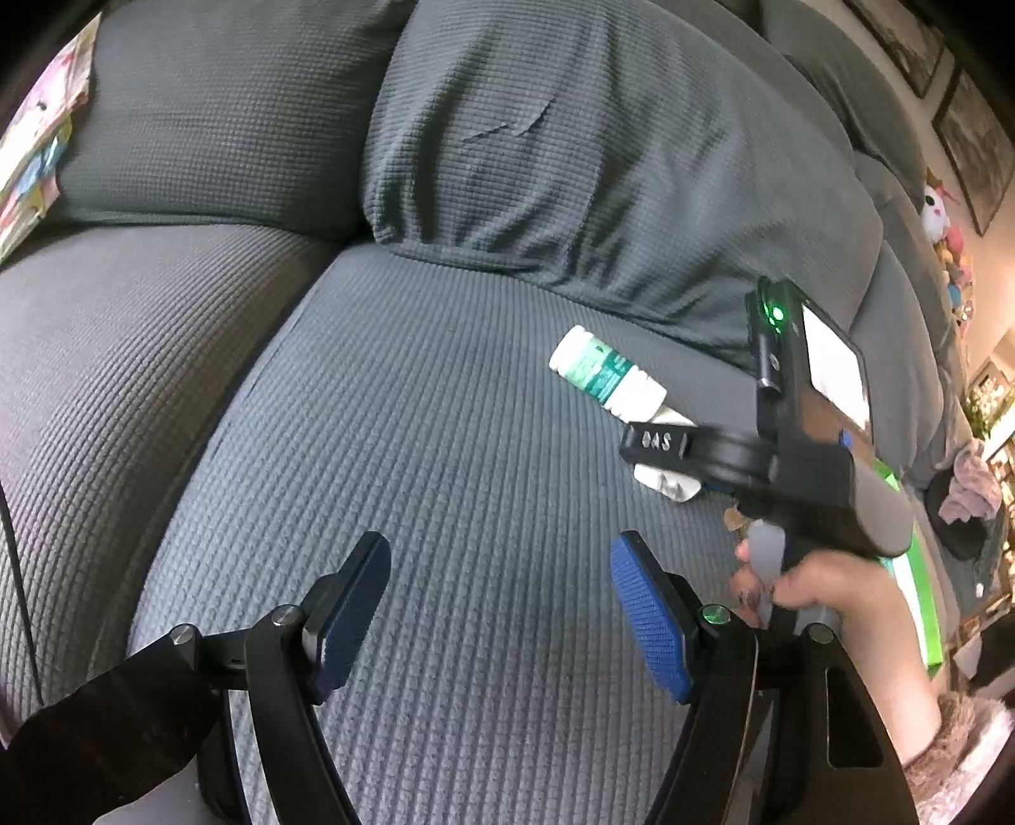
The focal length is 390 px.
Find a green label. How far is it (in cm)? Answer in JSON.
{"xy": [601, 368], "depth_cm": 26.2}
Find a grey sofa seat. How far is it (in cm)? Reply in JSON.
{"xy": [406, 408], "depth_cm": 22.8}
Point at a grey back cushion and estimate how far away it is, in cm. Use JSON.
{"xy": [269, 144], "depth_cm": 23.4}
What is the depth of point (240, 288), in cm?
24.0
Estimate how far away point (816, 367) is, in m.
0.136
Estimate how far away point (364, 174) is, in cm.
29.2
